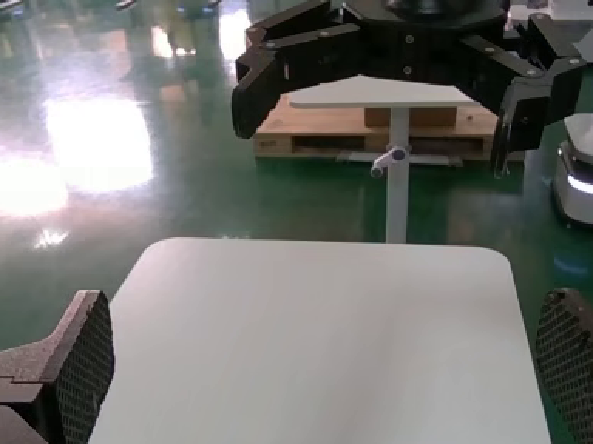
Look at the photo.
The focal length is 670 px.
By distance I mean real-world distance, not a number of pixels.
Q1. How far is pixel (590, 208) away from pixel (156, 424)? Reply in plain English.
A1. Pixel (590, 208) and pixel (156, 424) are 168.2 centimetres apart.

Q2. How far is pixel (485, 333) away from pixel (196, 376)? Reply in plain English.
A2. Pixel (485, 333) and pixel (196, 376) are 36.1 centimetres apart.

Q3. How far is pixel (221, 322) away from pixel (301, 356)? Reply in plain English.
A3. Pixel (221, 322) and pixel (301, 356) are 11.3 centimetres apart.

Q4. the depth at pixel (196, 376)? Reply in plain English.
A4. As far as I can tell, pixel (196, 376) is 74.2 centimetres from the camera.

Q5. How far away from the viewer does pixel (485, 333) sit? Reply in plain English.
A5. From the viewpoint of this photo, pixel (485, 333) is 83.6 centimetres away.

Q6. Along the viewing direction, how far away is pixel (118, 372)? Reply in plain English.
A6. The z-distance from the camera to pixel (118, 372) is 73.8 centimetres.

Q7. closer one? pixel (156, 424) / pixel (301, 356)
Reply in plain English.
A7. In the comparison between pixel (156, 424) and pixel (301, 356), the closer to the camera is pixel (156, 424).

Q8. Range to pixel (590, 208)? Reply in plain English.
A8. Seen from the camera, pixel (590, 208) lies at a depth of 200.4 centimetres.

